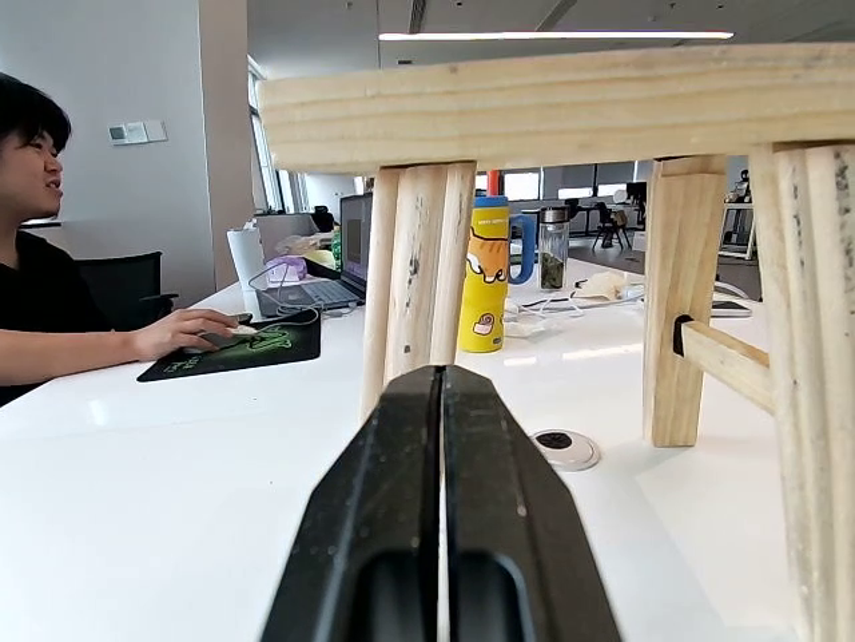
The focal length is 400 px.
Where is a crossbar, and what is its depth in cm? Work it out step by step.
Pixel: (728, 365)
Opposite edges: (720, 381), (743, 343)
Size in pixels = √((743 − 720)² + (381 − 343)²) = 44 px
True size ≈ 2.4 cm
Depth = focal length × true size / size in pixels = 400 × 2.4 / 44 = 21.8 cm
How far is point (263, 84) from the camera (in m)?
0.125
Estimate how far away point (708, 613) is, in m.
0.196
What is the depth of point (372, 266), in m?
0.158
